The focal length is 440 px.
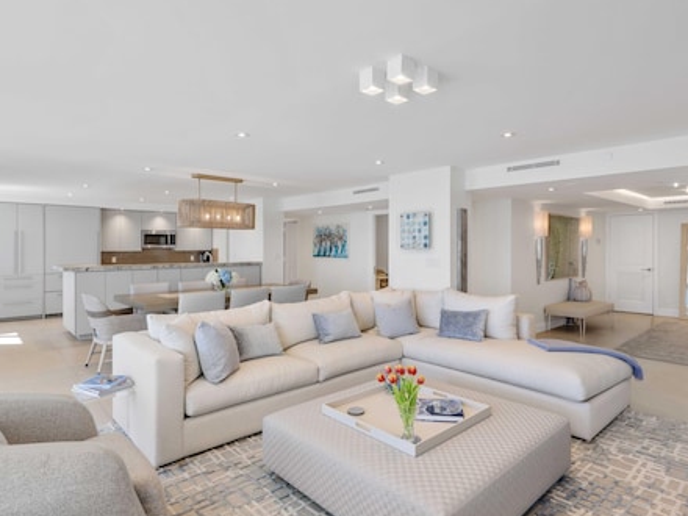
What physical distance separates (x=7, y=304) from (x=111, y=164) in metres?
4.80

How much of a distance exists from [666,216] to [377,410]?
8619mm

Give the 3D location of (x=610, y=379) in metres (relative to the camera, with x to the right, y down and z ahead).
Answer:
(2.05, 0.92, 3.39)

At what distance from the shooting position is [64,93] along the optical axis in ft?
9.53

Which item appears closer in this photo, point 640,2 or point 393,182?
point 640,2

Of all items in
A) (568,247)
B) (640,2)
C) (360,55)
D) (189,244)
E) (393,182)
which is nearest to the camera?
(640,2)

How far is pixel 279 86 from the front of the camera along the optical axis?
280cm

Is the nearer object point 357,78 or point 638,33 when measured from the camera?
point 638,33

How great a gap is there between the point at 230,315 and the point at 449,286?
9.58ft

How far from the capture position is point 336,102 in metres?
3.09

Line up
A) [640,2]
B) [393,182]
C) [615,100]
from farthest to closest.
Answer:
[393,182]
[615,100]
[640,2]

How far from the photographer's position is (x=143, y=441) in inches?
116

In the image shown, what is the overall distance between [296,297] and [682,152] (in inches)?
173

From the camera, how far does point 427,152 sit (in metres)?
4.70

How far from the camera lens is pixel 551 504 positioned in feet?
7.94

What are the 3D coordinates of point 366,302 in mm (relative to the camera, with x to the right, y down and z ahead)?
(256, 483, 4891)

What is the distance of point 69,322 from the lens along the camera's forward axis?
6.69m

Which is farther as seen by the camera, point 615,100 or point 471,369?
point 471,369

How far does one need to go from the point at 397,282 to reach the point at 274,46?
4.33 metres

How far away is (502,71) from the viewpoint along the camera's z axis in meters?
2.51

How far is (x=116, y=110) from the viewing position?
3.28 metres

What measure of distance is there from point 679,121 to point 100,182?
7.38 m

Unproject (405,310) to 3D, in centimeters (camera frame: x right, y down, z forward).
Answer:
(67, 55, 472)
